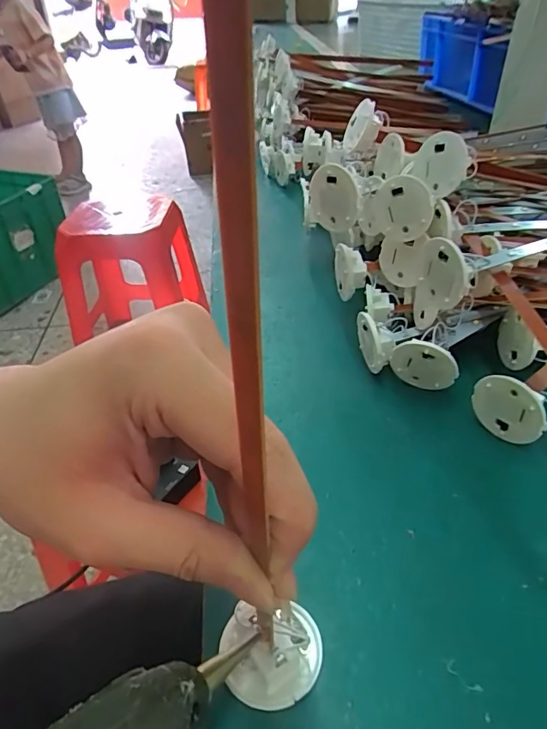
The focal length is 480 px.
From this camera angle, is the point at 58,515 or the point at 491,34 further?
the point at 491,34

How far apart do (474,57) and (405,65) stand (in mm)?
107

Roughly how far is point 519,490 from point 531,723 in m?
0.098

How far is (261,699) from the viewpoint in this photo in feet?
0.569

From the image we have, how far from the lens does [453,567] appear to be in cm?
21.0

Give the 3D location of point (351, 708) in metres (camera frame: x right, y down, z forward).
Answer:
(0.028, 0.123, 0.173)

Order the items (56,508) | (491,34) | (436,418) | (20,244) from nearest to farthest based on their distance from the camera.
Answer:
1. (56,508)
2. (436,418)
3. (491,34)
4. (20,244)

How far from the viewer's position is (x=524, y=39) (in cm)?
45.0

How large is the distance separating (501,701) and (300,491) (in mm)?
120

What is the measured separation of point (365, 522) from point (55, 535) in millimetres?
145

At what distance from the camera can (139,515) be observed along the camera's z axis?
0.467ft

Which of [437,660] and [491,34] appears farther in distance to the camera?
[491,34]

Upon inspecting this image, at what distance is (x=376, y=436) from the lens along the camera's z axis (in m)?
0.273

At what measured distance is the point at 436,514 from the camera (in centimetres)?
23.1

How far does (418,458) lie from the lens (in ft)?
0.845

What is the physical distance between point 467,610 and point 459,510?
4.7cm

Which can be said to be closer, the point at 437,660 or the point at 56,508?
the point at 56,508

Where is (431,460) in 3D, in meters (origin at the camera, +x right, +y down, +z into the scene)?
(0.083, 0.051, 0.255)

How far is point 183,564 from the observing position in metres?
0.143

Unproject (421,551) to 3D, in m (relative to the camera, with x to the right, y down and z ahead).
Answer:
(0.066, 0.084, 0.218)

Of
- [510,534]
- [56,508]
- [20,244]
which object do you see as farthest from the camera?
[20,244]

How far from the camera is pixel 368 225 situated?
343 mm

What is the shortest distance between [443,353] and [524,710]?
0.160m
